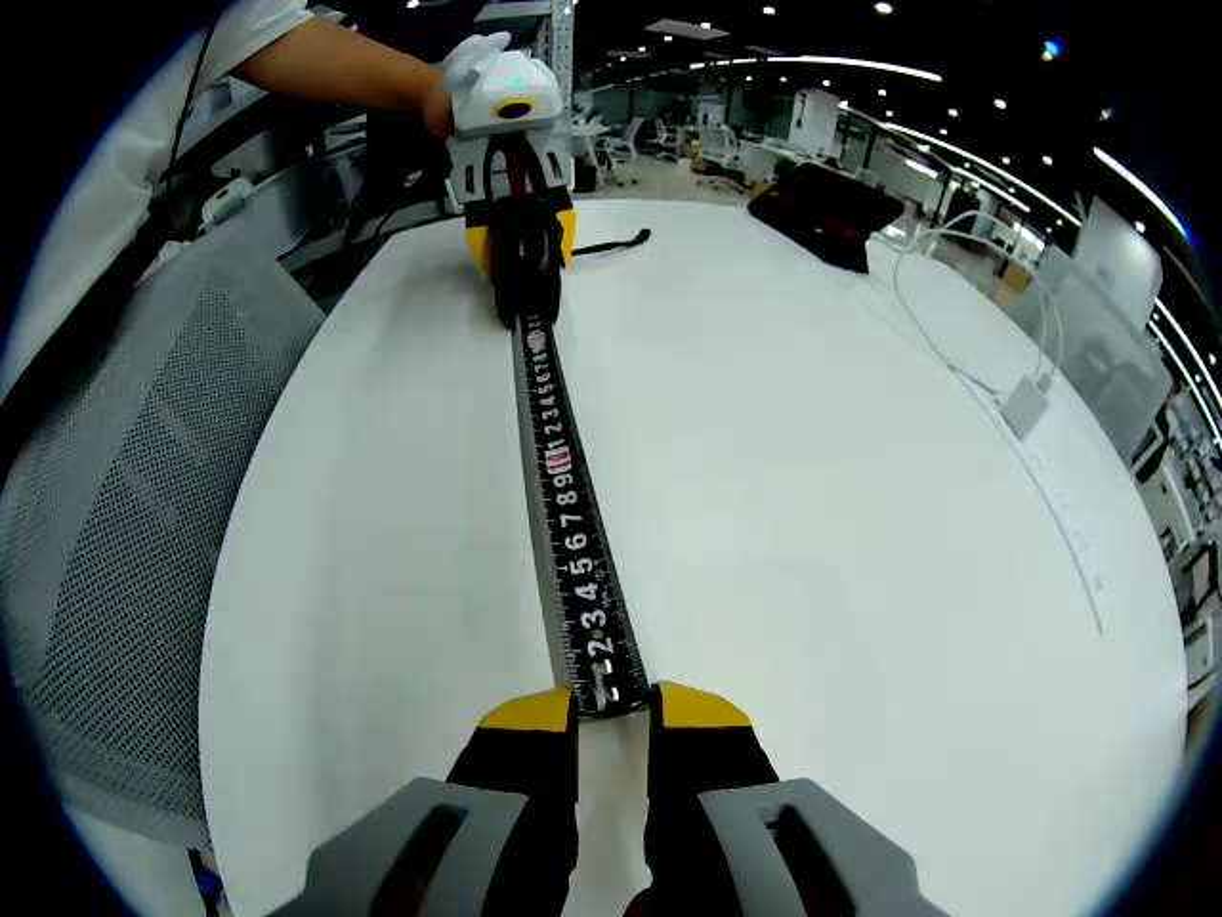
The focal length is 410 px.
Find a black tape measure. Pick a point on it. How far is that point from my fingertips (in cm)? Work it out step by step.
Where the fingertips would meet: at (629, 670), depth ≈ 12.5 cm
Black tape measure: at (579, 583), depth ≈ 13.9 cm
Ahead = object depth − fingertip depth = 13.9 − 12.5 = 1.4 cm
Right of the fingertips ≈ -1.7 cm
Down from the fingertips ≈ -2.7 cm
Straight-line distance = √(ahead² + right² + down²) = √(1.4² + (-1.7)² + (-2.7)²) = 3.5 cm
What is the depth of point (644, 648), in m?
0.139
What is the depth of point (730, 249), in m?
0.377
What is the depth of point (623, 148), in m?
3.644
